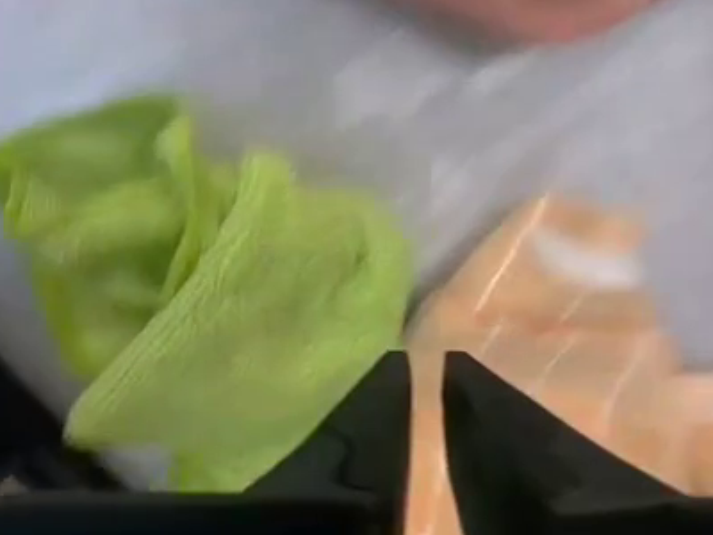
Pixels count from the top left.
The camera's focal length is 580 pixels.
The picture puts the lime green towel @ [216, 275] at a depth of 17.2 cm.
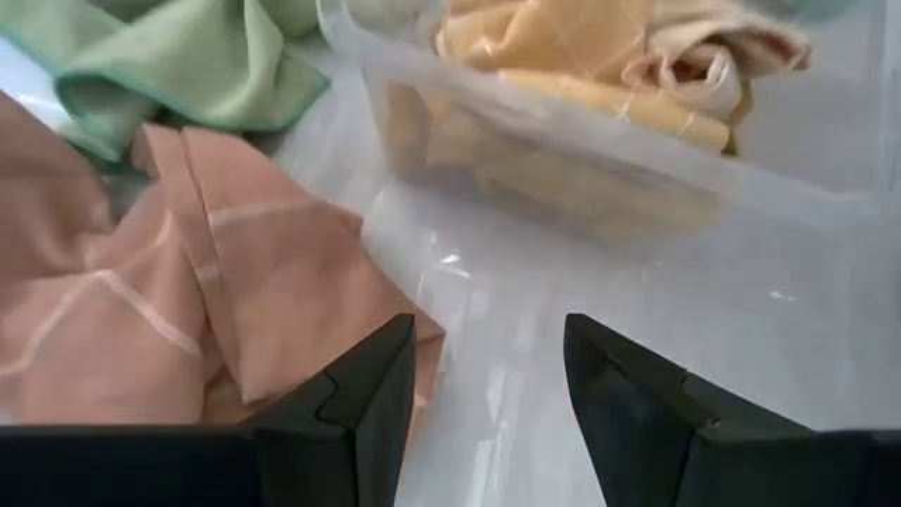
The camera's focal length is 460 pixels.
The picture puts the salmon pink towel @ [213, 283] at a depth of 24.3 cm.
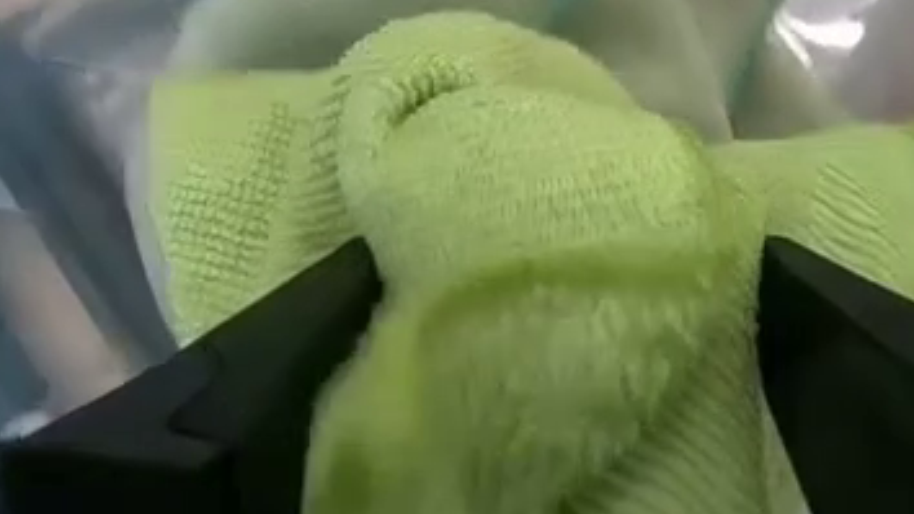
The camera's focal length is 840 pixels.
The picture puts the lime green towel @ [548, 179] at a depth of 9.6 cm.
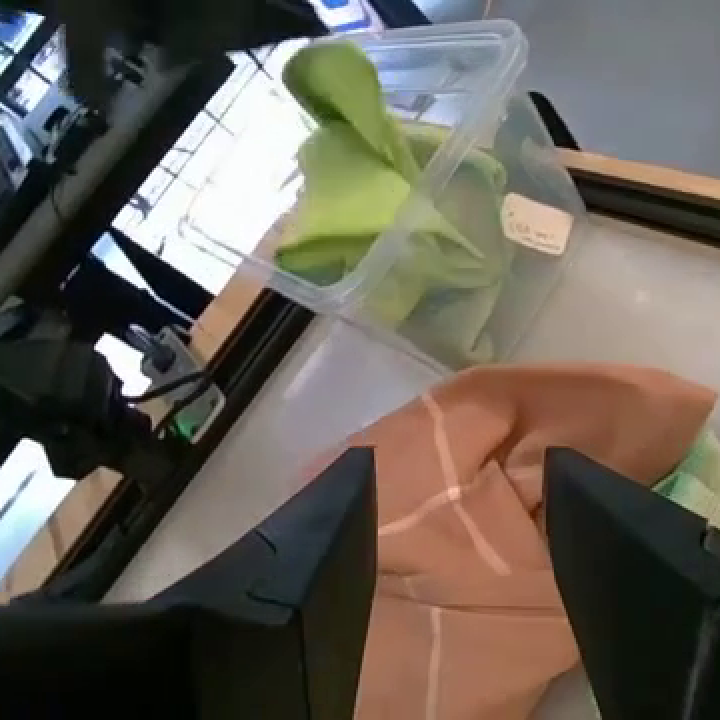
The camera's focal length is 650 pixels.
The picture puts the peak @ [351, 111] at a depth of 36.9 cm.
